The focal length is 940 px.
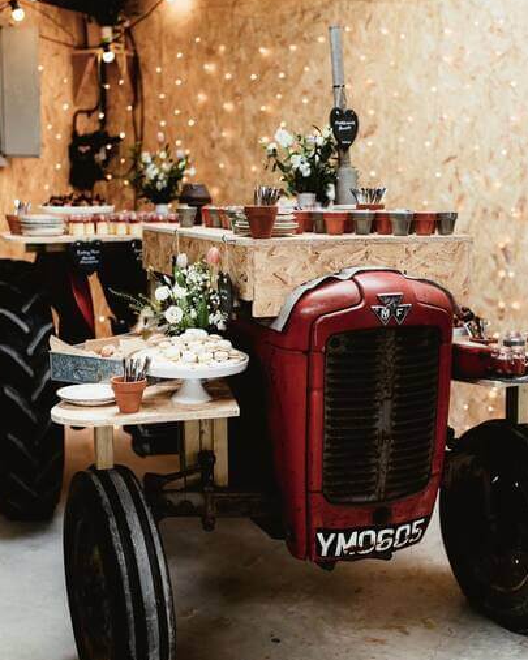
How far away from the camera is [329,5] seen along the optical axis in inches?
225

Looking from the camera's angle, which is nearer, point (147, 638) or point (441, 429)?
point (147, 638)

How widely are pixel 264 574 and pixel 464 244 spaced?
1602mm

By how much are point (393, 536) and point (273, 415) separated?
562 millimetres

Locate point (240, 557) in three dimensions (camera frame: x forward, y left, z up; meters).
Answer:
(4.13, 0.10, -1.00)

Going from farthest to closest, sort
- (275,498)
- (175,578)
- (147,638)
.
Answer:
1. (175,578)
2. (275,498)
3. (147,638)

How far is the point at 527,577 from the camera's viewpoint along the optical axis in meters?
3.30

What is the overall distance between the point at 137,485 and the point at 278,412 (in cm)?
53

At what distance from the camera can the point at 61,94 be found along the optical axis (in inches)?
250

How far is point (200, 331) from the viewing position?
10.4 feet

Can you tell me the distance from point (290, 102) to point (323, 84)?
0.85 ft

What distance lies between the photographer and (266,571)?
3966mm

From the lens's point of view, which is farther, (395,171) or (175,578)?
(395,171)

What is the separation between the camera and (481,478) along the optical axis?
3.53 meters

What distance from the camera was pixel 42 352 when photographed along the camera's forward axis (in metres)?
4.36

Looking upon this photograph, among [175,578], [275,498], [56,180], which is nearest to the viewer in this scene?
[275,498]

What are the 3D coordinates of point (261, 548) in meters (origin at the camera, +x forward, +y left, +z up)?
(4.24, 0.01, -0.98)

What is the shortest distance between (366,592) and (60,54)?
4.23 meters

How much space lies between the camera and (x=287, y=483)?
10.2 ft

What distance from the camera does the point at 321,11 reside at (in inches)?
226

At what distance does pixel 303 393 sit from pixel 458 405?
2.79 m

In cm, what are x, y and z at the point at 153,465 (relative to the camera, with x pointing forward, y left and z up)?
(536, 63, -77)

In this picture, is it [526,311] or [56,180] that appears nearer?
[526,311]
